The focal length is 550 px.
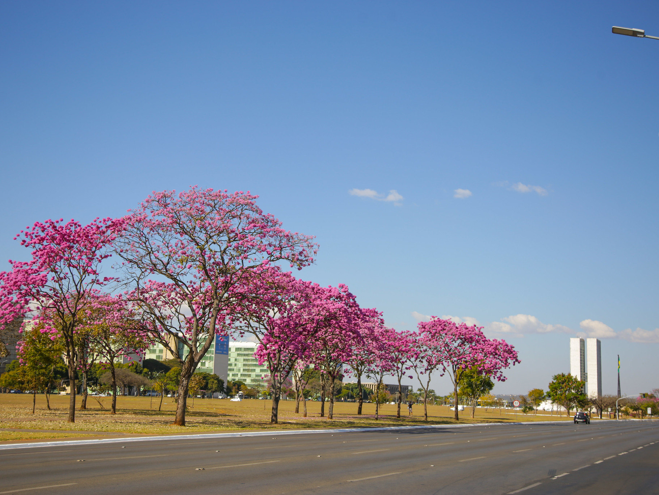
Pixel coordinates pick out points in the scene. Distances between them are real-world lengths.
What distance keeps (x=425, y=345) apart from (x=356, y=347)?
8.50 meters

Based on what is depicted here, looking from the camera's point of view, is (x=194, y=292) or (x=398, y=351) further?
(x=398, y=351)

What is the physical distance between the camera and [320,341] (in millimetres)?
39463

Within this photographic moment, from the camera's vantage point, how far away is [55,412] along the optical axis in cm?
4048

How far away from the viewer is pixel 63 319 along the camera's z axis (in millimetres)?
28521

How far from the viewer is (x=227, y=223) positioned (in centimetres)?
3106

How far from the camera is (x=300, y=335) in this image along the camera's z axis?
36.2 metres

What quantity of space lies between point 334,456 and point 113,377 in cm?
3063

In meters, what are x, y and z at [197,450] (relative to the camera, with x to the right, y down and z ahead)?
(-4.57, 7.03, 18.93)

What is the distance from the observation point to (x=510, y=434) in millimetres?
38900

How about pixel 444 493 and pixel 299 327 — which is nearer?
pixel 444 493

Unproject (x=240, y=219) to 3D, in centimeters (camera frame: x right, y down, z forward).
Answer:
(-511, -162, 3161)

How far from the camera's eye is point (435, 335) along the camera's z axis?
54410 mm

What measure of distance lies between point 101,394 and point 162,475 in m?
49.7

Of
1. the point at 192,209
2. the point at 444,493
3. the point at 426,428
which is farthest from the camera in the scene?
the point at 426,428

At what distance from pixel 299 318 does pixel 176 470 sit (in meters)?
22.5

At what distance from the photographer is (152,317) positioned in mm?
32797

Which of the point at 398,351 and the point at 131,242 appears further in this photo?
the point at 398,351

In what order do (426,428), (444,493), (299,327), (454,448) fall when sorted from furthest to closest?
(426,428) > (299,327) > (454,448) > (444,493)

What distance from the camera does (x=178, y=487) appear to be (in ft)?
35.8

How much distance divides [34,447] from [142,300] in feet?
44.9

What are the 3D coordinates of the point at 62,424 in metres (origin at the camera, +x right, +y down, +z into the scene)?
(-13.56, 8.99, 27.62)

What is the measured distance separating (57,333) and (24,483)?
82.9 feet
